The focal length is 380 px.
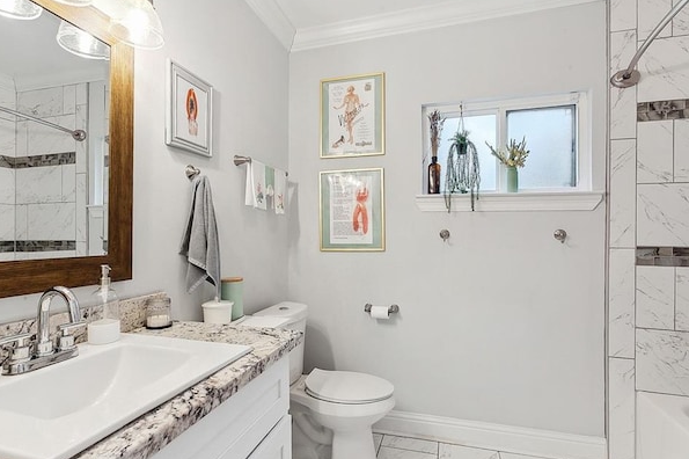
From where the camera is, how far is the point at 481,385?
2072mm

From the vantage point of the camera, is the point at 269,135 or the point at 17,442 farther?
the point at 269,135

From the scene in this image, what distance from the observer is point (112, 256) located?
1.17 metres

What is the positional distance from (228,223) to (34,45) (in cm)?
95

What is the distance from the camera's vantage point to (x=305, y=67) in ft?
7.89

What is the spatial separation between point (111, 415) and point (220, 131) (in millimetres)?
1367

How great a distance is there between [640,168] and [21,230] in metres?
2.47

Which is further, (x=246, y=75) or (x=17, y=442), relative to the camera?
(x=246, y=75)

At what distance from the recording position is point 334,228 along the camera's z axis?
7.61ft

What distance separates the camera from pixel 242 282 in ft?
5.61

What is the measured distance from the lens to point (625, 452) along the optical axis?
187 cm

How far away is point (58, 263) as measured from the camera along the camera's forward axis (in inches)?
39.8

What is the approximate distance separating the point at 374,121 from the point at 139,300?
160 centimetres

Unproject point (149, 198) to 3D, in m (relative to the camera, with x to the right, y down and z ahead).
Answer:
(-0.69, -0.11, 1.33)

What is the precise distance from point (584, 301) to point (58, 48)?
2.39m

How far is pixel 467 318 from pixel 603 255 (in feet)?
2.44

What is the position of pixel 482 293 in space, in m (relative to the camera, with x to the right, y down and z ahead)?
(0.75, 0.35, 2.08)

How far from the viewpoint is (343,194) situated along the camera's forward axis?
2.30m

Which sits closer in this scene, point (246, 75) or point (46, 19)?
point (46, 19)

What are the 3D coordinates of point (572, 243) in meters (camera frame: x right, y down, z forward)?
(1.17, 0.08, 1.96)

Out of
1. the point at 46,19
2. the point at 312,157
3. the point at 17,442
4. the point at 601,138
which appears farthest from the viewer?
the point at 312,157

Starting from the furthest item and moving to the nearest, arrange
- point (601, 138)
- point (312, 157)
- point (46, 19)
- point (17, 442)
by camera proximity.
point (312, 157) → point (601, 138) → point (46, 19) → point (17, 442)

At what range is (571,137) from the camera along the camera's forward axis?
2.09 m
